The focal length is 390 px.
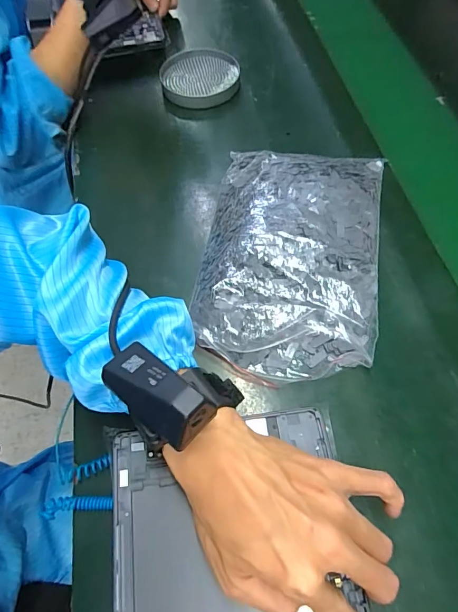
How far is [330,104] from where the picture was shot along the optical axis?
1.748 ft

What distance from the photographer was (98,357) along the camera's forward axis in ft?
0.852

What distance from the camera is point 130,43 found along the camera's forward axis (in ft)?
1.976

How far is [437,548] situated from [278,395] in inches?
6.50

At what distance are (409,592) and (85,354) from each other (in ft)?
0.946

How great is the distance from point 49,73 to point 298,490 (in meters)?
0.549

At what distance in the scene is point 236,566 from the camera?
22.6 cm

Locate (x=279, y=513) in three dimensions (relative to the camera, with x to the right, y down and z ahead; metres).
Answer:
(0.029, 0.120, 0.224)

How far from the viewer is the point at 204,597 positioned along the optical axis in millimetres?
280

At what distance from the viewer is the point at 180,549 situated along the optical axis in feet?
0.968

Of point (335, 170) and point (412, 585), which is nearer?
point (412, 585)

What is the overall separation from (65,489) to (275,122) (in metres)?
0.554

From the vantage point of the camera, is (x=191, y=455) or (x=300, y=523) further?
(x=191, y=455)

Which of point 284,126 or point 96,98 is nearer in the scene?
point 284,126

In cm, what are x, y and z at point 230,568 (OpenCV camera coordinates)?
(0.1, 15.4, 22.9)

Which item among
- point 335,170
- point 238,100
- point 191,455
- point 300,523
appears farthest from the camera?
point 238,100

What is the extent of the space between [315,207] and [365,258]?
0.076 m

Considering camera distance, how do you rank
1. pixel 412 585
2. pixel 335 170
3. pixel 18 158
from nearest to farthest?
pixel 412 585
pixel 335 170
pixel 18 158

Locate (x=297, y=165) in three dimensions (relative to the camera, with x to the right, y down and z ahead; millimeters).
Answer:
(80, -165, 458)

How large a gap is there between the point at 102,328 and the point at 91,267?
0.180 ft

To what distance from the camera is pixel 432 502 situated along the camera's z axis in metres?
0.311

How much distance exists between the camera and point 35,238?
30.4 centimetres

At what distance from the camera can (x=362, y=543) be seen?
229 millimetres
